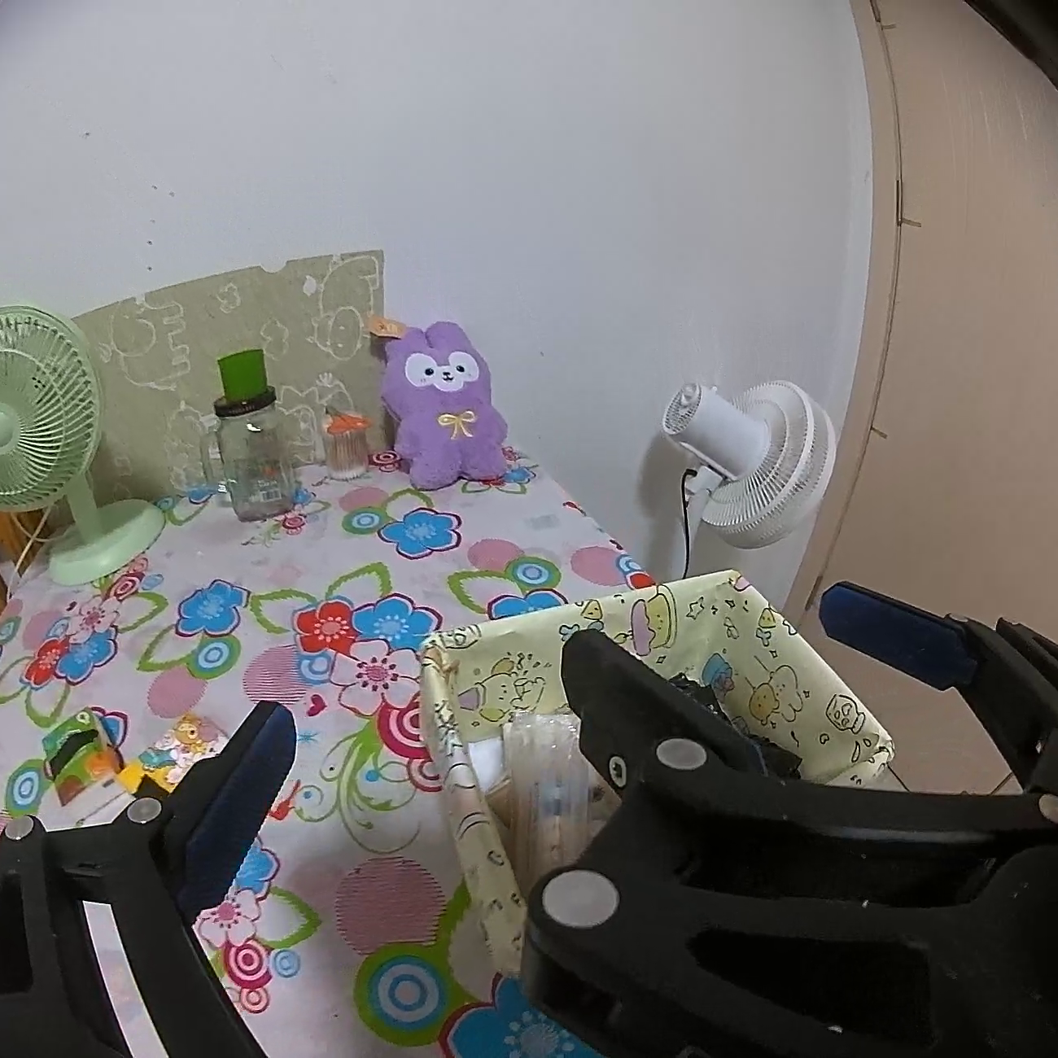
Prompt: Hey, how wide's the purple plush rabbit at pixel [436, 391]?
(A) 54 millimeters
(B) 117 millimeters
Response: (B) 117 millimeters

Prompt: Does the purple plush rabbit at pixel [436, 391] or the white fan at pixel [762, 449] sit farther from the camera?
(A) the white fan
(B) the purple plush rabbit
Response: (A) the white fan

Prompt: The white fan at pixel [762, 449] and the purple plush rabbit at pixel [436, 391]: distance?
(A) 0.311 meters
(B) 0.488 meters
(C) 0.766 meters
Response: (B) 0.488 meters

